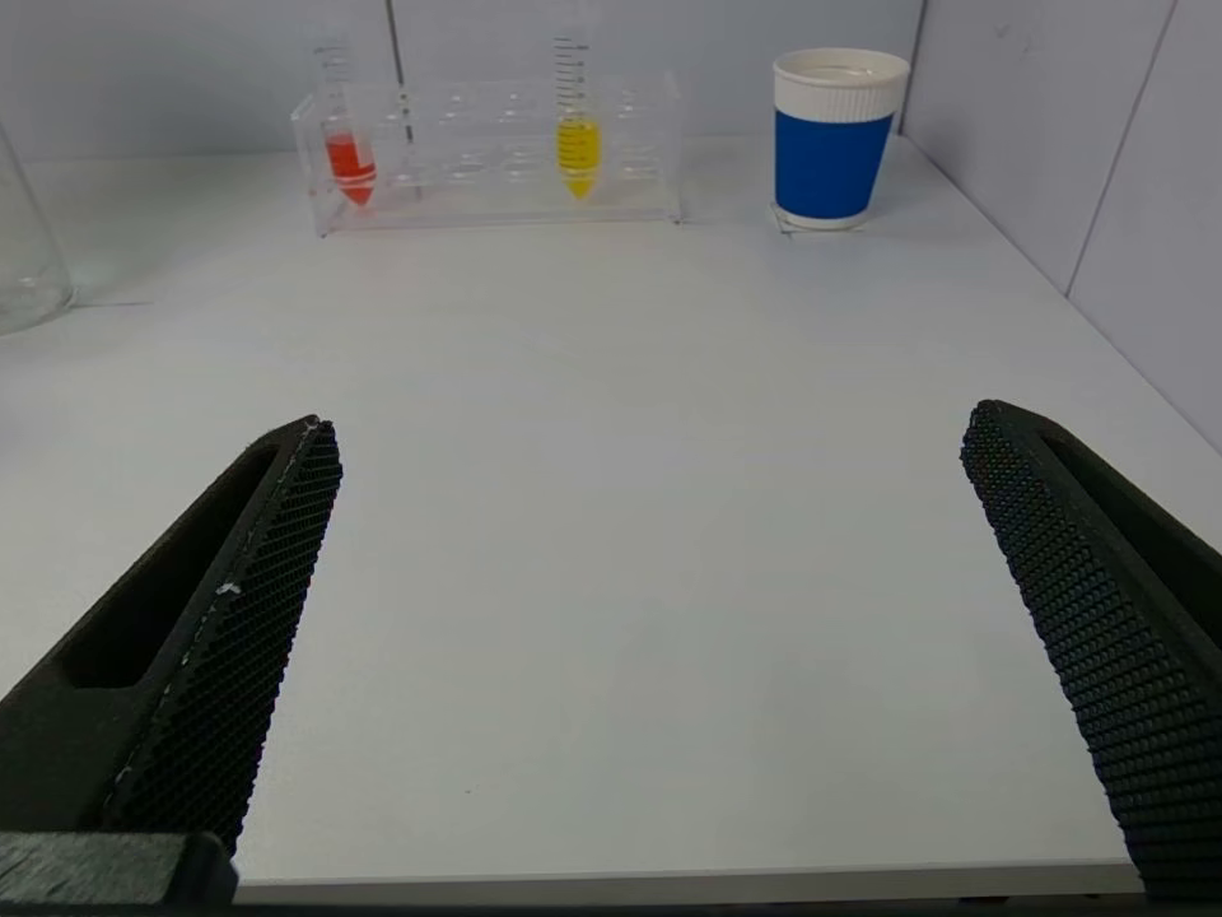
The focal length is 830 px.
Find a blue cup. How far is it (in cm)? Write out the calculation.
Location: (839, 84)
Opposite edges: (775, 139), (886, 139)
Apparent size = 886 - 775 = 111 px
Real size ≈ 6.3 cm
Depth = focal length · real size / apparent size = 830 · 6.3 / 111 = 47.1 cm
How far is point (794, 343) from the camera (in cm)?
40.7
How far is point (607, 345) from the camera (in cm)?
41.0
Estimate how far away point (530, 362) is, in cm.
40.1
